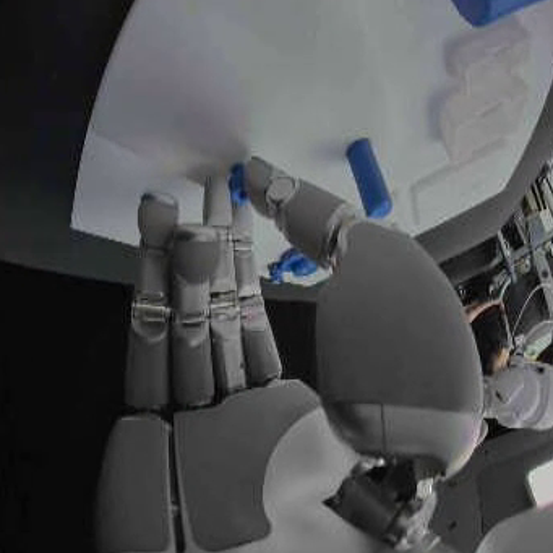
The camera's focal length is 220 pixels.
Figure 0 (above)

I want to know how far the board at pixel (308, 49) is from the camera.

7.5 cm

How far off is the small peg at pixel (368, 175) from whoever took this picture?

10.9 cm

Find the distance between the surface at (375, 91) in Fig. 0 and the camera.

9.6 cm

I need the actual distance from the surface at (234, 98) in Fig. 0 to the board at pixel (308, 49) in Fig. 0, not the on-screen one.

4.0 cm

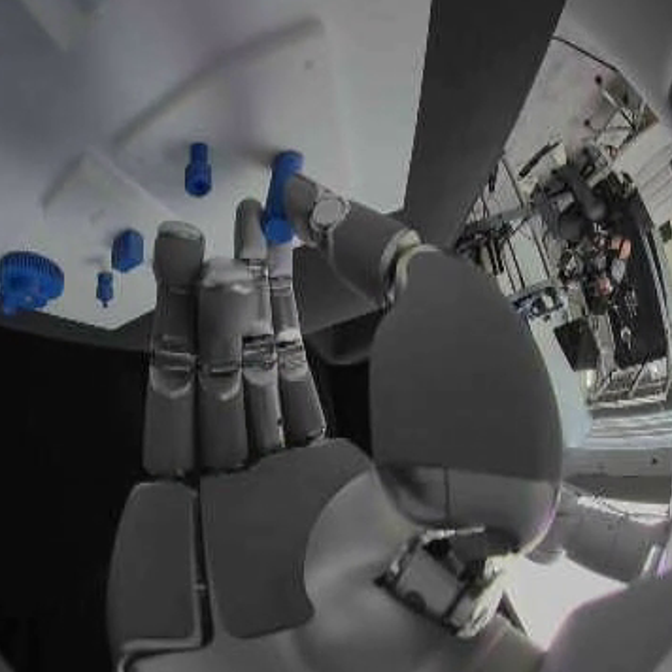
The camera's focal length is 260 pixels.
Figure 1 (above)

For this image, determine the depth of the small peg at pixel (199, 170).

9.3 cm

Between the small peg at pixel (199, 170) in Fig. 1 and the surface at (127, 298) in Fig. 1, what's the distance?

20.7 cm

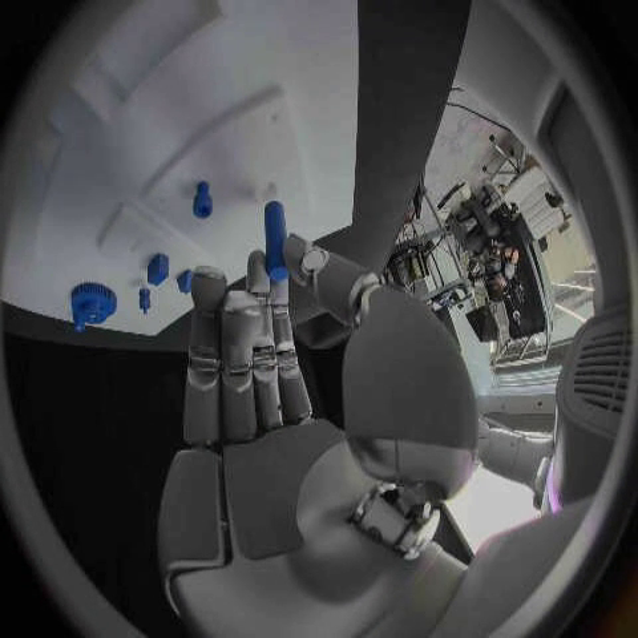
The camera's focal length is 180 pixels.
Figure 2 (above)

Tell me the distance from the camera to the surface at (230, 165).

9.7 cm

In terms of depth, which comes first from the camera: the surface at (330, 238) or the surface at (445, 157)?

The surface at (330, 238)

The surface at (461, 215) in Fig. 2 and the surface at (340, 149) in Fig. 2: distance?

250.9 cm

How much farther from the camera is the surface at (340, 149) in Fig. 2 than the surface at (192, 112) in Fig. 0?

3.0 cm

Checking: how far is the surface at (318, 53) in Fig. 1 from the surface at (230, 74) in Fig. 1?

3.7 cm

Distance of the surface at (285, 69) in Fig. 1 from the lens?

8.0 cm

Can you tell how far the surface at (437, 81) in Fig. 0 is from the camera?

8.8 cm

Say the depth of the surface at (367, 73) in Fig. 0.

8.7 cm

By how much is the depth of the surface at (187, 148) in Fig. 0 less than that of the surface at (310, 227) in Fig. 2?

9.1 cm

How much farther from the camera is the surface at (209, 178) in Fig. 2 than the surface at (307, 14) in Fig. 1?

3.4 cm

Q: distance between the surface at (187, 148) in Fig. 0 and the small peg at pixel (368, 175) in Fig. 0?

10.4 cm

